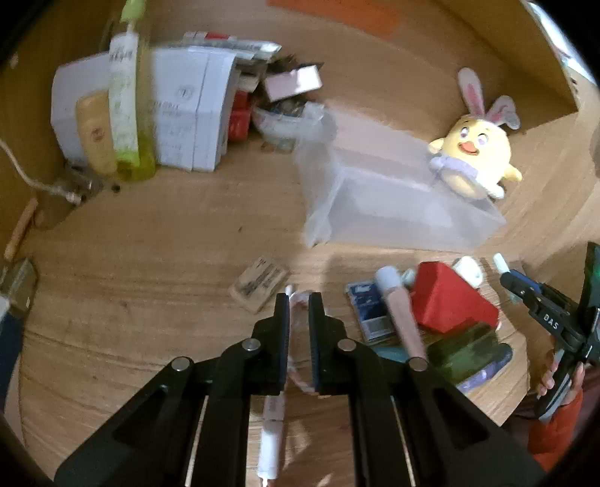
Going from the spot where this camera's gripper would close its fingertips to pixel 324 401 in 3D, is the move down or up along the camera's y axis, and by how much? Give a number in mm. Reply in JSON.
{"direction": "down", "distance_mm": 65}

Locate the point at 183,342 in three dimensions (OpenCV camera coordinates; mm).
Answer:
(-73, 63, 122)

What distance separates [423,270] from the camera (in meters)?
0.176

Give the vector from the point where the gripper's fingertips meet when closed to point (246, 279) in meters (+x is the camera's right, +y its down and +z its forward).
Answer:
(-0.036, -0.009, 0.023)

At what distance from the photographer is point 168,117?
18.1 cm

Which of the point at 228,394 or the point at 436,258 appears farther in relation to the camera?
the point at 436,258

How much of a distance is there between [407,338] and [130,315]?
18.7cm

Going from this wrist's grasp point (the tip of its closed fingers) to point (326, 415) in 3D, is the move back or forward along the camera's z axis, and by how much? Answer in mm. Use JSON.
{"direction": "back", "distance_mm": 18}

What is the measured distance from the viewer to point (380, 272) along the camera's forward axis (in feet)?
0.586

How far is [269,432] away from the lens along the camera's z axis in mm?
97

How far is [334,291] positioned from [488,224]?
21.6cm

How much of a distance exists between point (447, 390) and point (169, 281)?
0.558 feet

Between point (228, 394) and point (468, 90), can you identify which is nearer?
point (228, 394)

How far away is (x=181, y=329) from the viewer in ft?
0.418

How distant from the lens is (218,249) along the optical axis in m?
0.175

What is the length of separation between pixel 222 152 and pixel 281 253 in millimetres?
162

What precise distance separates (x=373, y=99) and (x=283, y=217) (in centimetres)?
30.5

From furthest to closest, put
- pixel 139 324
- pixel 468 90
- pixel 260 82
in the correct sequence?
pixel 468 90 > pixel 260 82 > pixel 139 324

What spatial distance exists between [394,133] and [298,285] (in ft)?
0.824

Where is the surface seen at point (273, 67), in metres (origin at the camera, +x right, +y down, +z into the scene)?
(-0.035, -0.239, 0.247)

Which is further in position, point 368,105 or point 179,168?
point 368,105

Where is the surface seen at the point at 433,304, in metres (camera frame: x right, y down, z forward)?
(0.104, 0.048, 0.153)

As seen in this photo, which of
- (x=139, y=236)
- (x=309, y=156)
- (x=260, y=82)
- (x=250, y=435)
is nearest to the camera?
(x=250, y=435)

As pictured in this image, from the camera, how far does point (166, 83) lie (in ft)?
0.502

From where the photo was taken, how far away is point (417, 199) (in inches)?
6.69

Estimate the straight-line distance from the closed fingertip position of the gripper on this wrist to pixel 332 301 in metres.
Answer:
0.048

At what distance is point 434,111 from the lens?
362 millimetres
